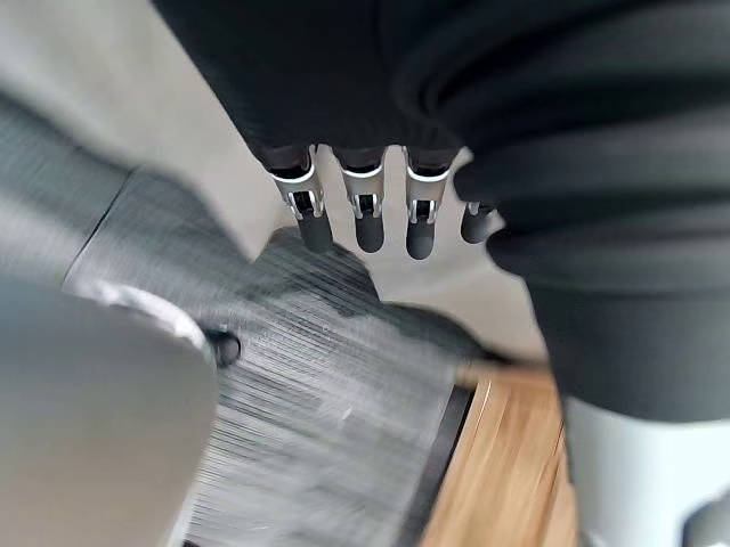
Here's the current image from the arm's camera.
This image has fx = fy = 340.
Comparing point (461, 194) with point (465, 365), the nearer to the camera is point (461, 194).
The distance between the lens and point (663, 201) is 2 in.
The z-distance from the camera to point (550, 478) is 20 in.
